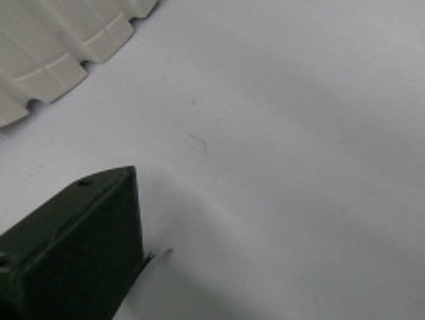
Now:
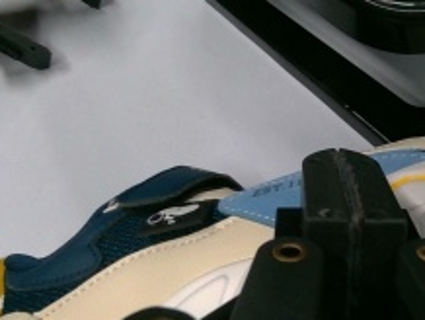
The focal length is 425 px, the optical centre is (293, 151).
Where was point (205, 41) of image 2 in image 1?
out of view
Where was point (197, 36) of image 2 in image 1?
out of view
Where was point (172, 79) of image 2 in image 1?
out of view
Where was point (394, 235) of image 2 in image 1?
on the gripper
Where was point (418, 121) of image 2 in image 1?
out of view
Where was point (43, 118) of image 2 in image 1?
out of view
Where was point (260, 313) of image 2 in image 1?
on the gripper
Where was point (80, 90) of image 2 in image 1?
out of view
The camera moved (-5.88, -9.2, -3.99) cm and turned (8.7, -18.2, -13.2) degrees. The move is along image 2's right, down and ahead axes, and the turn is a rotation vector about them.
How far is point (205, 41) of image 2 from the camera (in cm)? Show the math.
Match in image 1: out of view, so can't triangulate
Depth by eye ≈ 32.3 cm
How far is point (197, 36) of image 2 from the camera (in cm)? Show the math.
Match in image 1: out of view, so can't triangulate
Depth by eye ≈ 32.9 cm
